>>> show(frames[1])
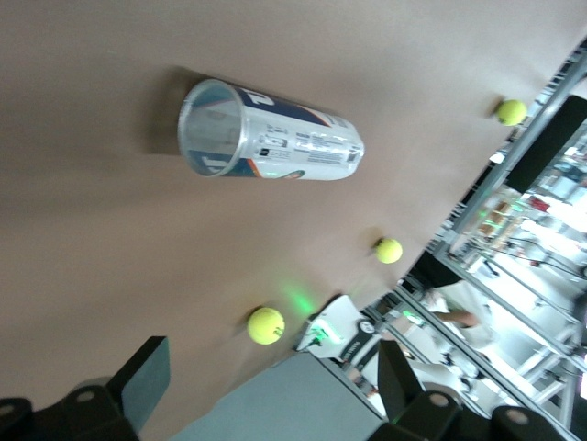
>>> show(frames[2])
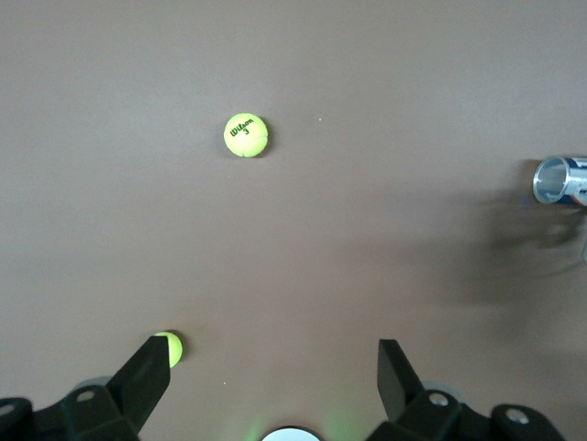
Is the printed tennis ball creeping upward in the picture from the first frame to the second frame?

yes

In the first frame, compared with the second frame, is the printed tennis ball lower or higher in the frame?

lower

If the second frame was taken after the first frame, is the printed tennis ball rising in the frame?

yes

